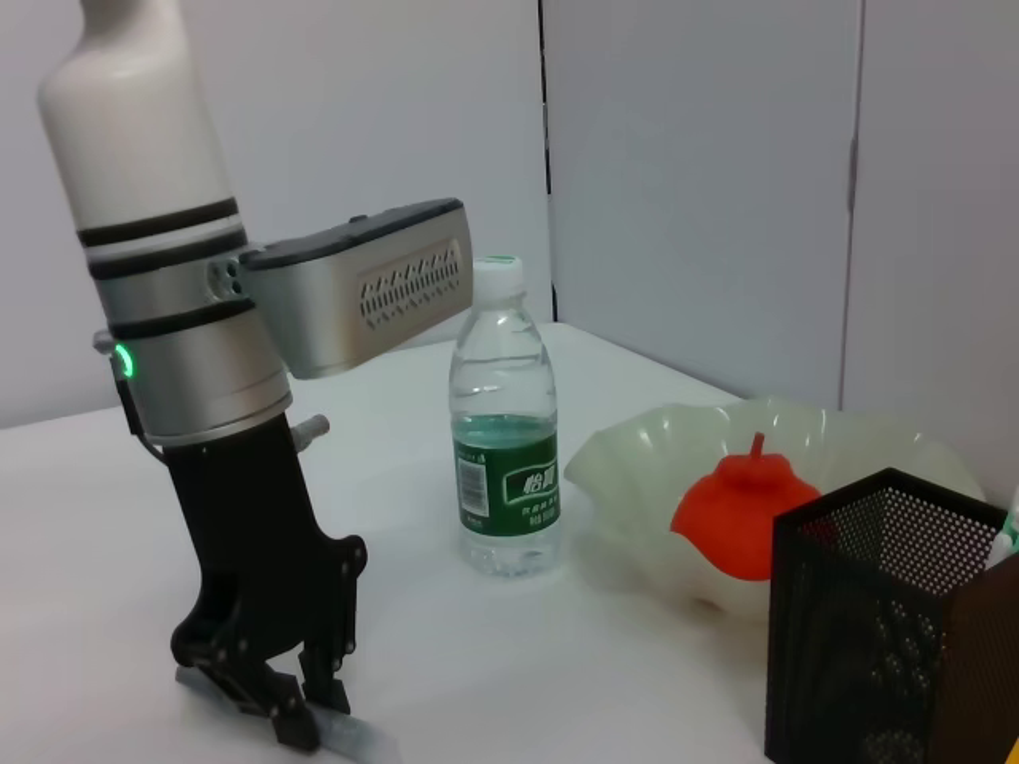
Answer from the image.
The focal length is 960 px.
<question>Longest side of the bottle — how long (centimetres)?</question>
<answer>17.8 cm</answer>
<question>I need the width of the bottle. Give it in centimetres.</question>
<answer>5.8 cm</answer>
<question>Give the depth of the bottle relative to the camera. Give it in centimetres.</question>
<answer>51.6 cm</answer>
